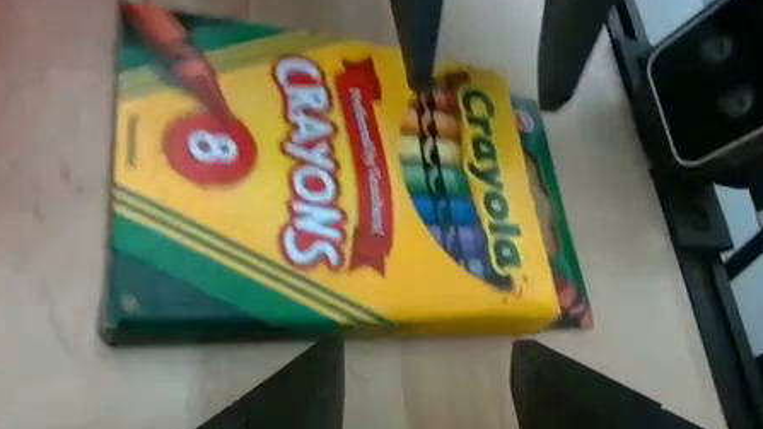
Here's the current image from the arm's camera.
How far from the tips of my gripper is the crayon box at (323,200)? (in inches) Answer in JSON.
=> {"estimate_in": 1.5}
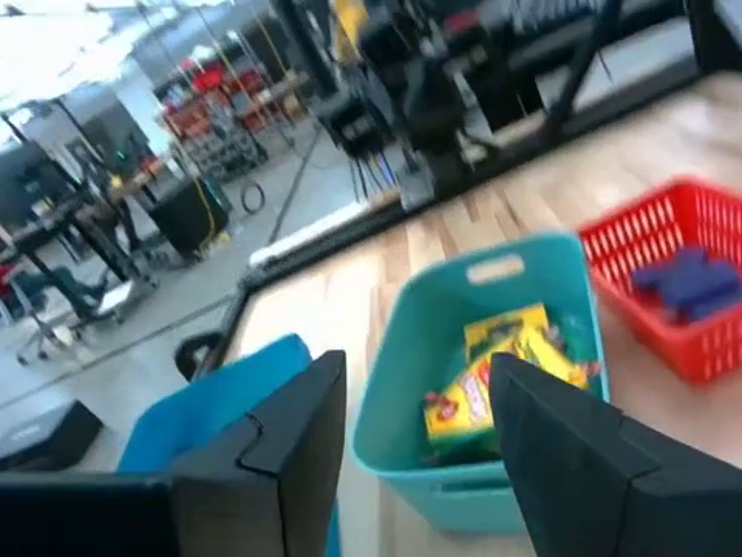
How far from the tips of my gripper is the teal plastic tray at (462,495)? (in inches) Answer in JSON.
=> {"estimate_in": 6.7}
